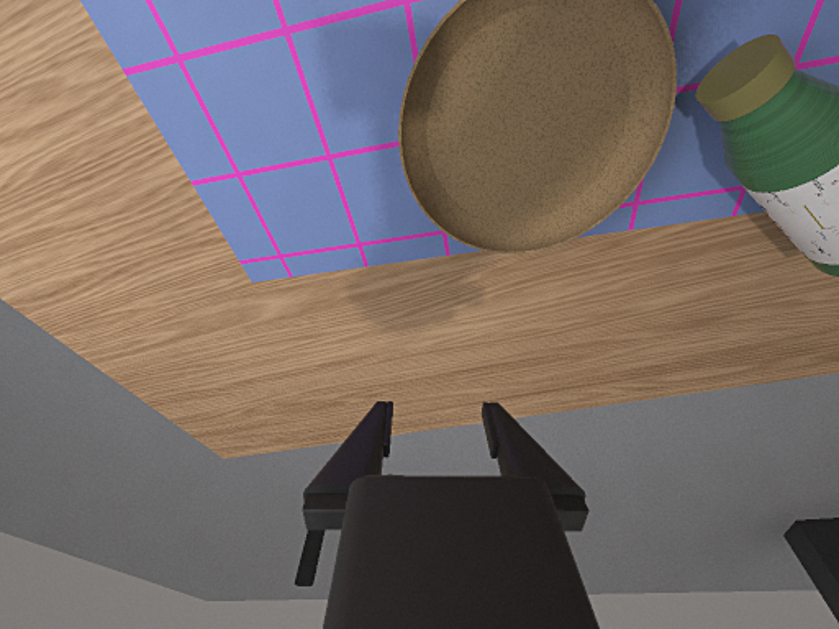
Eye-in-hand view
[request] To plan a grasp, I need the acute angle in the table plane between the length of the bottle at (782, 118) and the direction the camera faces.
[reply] 59 degrees
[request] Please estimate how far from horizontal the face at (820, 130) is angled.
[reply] 22 degrees
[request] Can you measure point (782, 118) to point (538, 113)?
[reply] 4.0 inches
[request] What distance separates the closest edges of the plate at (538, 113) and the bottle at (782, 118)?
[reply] 0.4 inches
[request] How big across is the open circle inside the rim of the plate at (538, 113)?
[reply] 5.2 inches
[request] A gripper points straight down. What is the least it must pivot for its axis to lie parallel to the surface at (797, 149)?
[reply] 67 degrees
